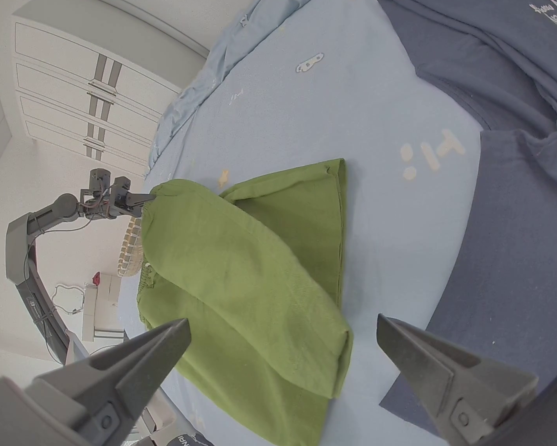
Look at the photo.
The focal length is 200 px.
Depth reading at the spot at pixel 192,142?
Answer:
57.1 cm
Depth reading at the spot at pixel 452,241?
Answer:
10.4 cm
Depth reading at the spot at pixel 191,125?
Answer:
66.2 cm
